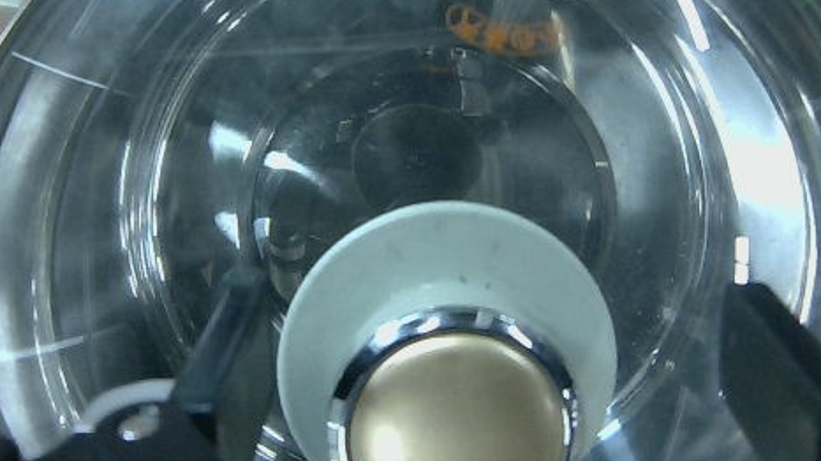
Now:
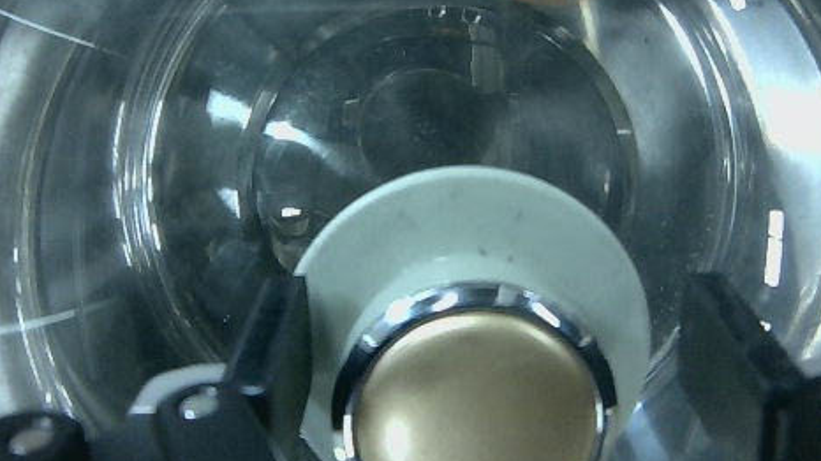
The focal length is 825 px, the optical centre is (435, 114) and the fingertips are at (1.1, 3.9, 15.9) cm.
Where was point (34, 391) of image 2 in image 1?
[49, 413]
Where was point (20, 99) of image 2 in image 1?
[40, 141]
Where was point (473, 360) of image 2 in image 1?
[454, 377]
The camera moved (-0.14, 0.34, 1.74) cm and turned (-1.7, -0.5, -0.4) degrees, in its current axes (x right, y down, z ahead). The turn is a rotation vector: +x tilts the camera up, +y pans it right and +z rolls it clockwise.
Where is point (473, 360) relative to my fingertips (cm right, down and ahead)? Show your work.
Same point in image 1: (454, 377)
Lens distortion: small, but the point shifts too little to triangulate reliably
Depth by eye ≈ 12.3 cm
Right of the camera = (x - centre x) × depth / focal length = (473 - 435) × 12.3 / 825 = 0.6 cm
Down from the camera = (y - centre y) × depth / focal length = (360 - 114) × 12.3 / 825 = 3.7 cm
Offset = (right, down, depth) - fingertips = (0.6, 3.7, 12.3) - (1.1, 3.9, 15.9) = (-0.5, -0.2, -3.6) cm
Is that point where the fingertips would close? maybe
